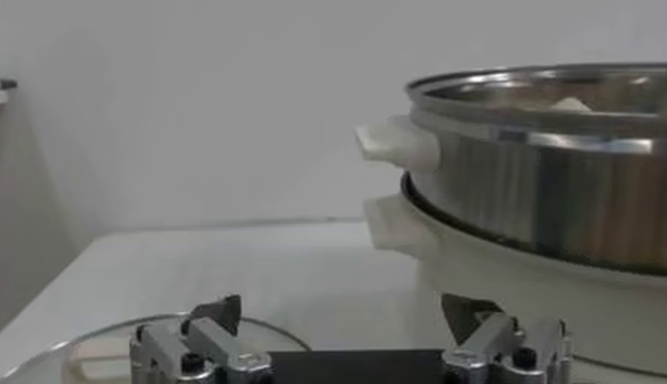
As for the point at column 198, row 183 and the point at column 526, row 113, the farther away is the point at column 198, row 183.
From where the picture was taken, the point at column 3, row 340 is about 456 mm away.
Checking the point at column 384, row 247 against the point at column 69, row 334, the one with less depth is the point at column 384, row 247.
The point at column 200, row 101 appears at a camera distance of 654 mm.
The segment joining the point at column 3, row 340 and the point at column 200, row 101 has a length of 351 mm.
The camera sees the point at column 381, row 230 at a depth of 334 mm.
